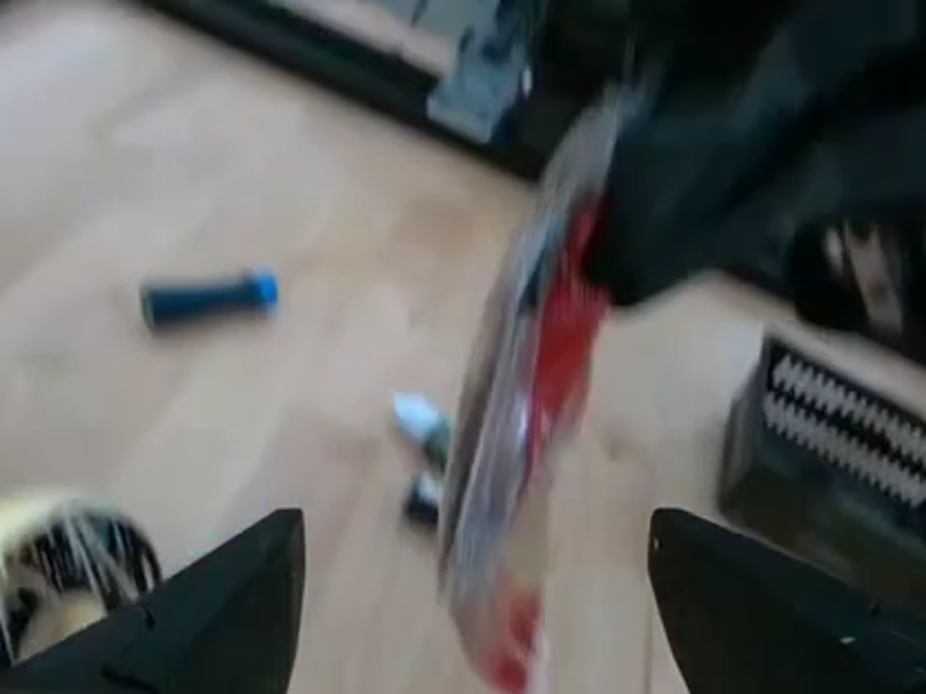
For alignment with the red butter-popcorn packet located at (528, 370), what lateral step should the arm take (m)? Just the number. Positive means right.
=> 0.013
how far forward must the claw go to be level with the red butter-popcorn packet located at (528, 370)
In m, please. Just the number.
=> 0.041
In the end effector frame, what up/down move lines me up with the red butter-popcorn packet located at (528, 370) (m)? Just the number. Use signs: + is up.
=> 0.013
